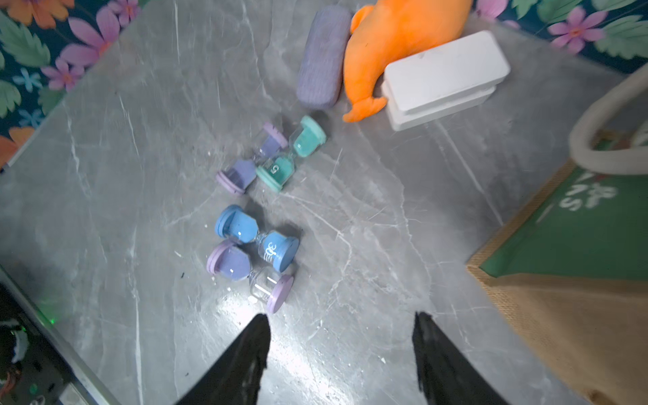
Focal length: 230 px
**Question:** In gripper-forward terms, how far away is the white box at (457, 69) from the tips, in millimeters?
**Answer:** Looks like 256 mm.

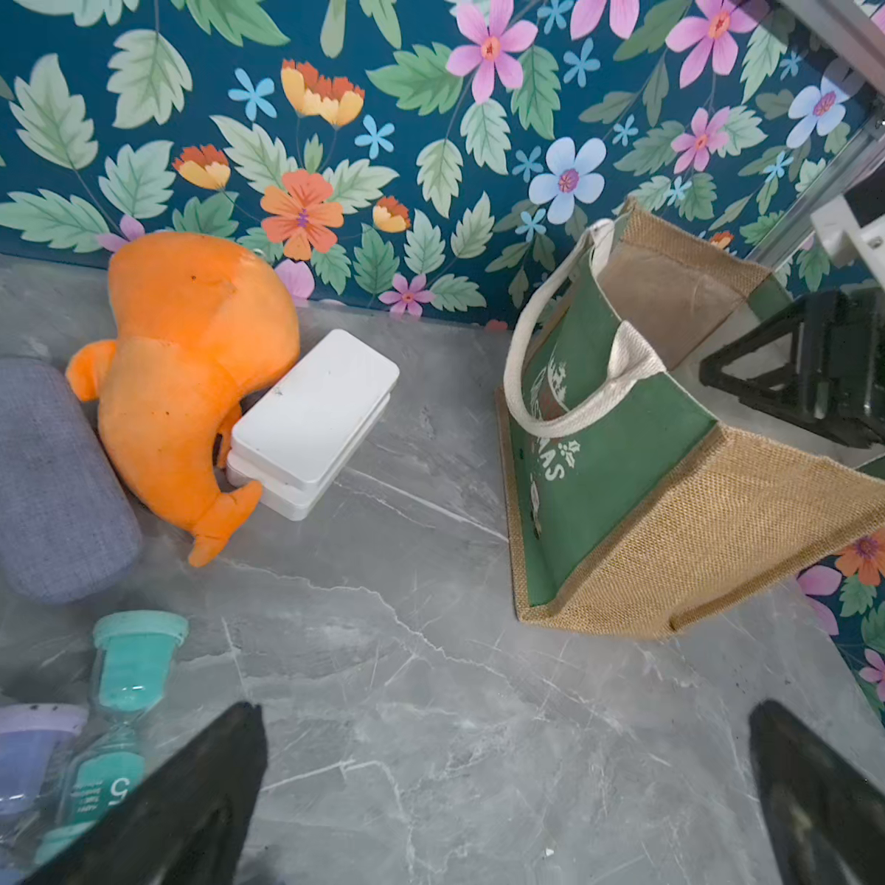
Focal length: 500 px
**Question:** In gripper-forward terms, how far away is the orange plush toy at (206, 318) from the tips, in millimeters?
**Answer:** Looks like 269 mm.

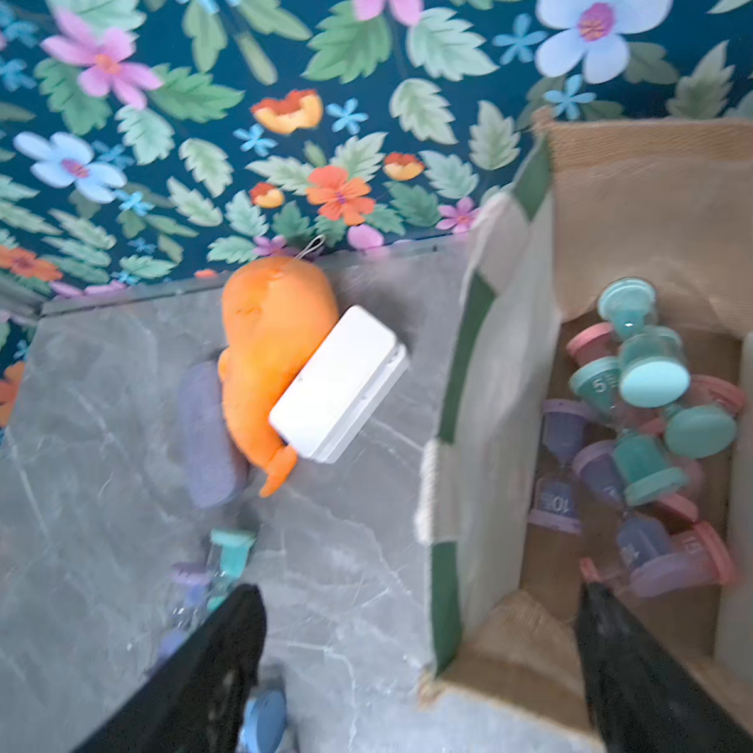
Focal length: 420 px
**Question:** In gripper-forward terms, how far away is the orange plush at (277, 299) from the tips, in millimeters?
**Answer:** Looks like 334 mm.

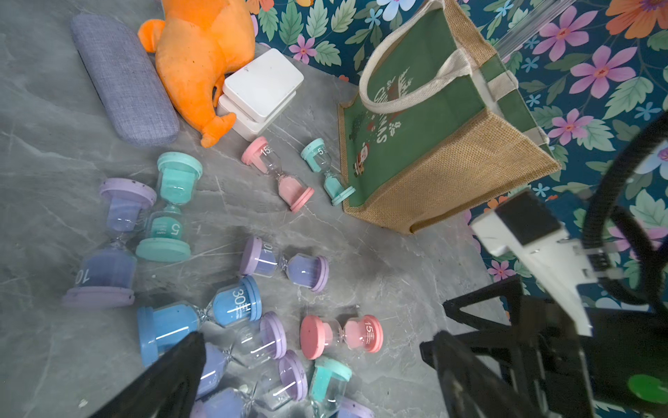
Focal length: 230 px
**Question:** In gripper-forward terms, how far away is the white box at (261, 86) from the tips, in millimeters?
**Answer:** Looks like 307 mm.

